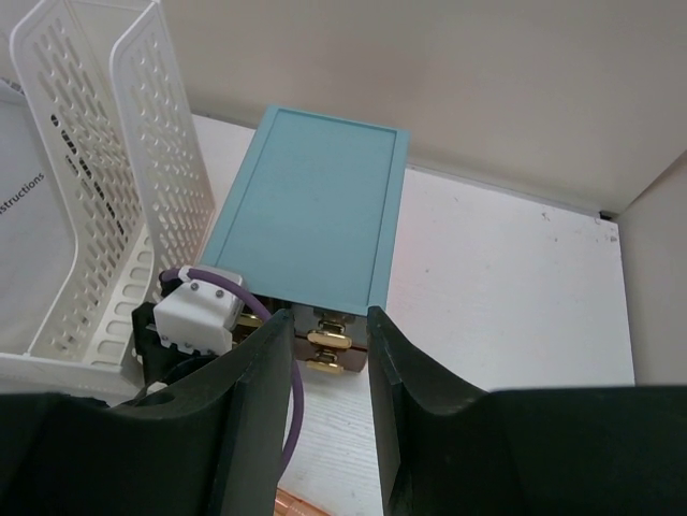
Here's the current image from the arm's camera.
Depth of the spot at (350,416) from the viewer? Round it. 45 centimetres.
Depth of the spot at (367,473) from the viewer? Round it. 42 centimetres.
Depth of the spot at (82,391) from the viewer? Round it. 43 centimetres.
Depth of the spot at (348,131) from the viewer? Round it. 46 centimetres.
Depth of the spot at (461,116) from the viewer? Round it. 57 centimetres.
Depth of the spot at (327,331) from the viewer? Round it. 37 centimetres.
